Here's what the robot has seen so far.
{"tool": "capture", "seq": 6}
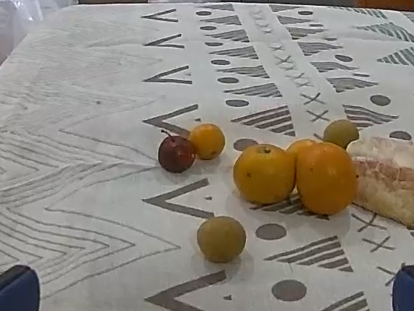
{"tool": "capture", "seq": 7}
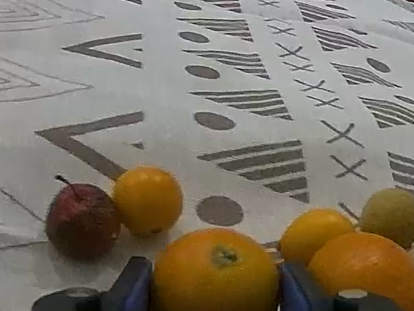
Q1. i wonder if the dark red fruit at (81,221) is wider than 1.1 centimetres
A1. yes

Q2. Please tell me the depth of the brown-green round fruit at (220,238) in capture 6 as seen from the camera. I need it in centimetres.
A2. 28.2 centimetres

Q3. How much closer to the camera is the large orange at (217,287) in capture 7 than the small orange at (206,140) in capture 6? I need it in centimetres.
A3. 23.5 centimetres

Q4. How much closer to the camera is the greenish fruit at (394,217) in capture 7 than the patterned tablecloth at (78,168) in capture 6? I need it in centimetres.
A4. 15.3 centimetres

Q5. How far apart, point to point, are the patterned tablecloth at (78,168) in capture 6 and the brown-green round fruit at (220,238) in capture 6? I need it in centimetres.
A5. 12.3 centimetres

